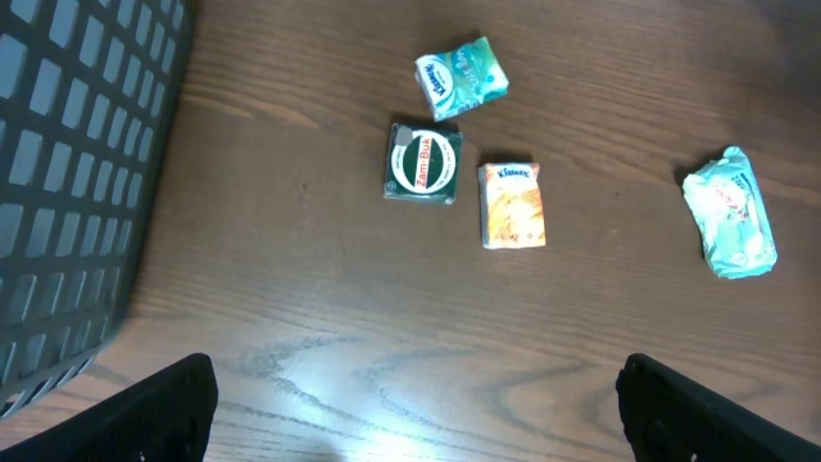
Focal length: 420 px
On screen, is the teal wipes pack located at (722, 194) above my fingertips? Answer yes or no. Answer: Yes.
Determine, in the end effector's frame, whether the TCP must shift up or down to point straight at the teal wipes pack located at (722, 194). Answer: Down.
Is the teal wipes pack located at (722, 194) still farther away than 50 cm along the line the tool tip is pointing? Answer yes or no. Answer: No.
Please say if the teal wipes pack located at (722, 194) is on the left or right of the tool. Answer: right
